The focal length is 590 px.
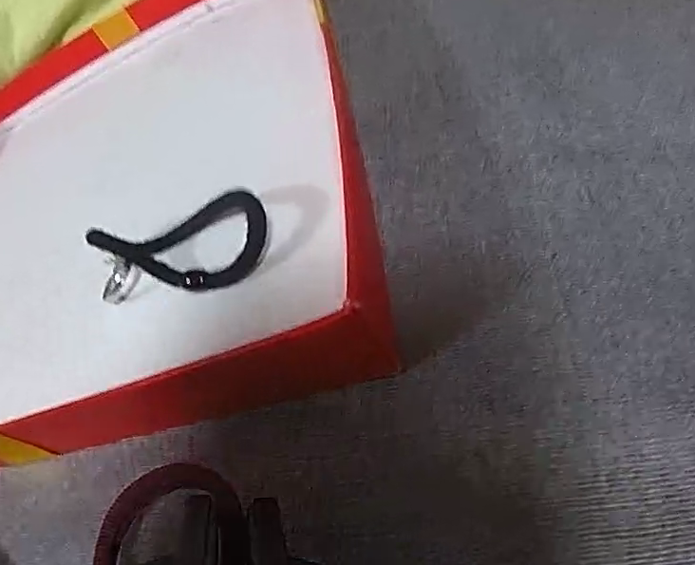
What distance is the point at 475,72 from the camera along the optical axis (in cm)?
20.7

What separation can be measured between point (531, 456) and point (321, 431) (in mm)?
53

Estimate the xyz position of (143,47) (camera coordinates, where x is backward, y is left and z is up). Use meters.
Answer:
(-0.321, 0.116, 0.147)

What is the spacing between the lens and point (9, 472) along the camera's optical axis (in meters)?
0.18

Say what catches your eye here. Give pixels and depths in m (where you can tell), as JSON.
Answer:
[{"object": "maroon ring bangle", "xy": [161, 487]}, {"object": "red tray", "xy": [196, 400], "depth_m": 0.147}]

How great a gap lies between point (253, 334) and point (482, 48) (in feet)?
0.47

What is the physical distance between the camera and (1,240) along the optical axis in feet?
0.86

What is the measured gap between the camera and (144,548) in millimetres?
141

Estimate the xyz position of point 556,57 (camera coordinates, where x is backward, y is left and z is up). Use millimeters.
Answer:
(-198, -81, 84)

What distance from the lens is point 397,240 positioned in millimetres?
173

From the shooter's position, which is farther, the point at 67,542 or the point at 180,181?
the point at 180,181

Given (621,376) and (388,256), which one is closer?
(621,376)

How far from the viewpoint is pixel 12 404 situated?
0.630ft

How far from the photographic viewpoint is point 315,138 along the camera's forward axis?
20.5 cm

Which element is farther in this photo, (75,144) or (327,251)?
(75,144)

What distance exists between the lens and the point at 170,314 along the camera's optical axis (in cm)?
18.2

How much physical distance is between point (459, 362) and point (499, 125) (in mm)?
87

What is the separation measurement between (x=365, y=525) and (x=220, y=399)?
5.1 cm
